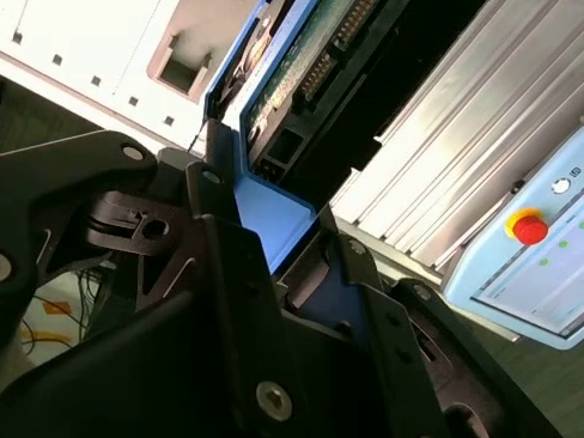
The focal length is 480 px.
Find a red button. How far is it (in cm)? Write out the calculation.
Location: (530, 231)
Edges: (519, 219), (541, 241)
Size in the image = sqrt((541 - 519)^2 + (241 - 219)^2) = 31 px
Physical size: about 3.0 cm
Distance = focal length * physical size / size in the image = 480 * 3.0 / 31 = 46.5 cm
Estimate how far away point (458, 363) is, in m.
0.10
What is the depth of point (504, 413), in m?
0.09
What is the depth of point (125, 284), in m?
1.23
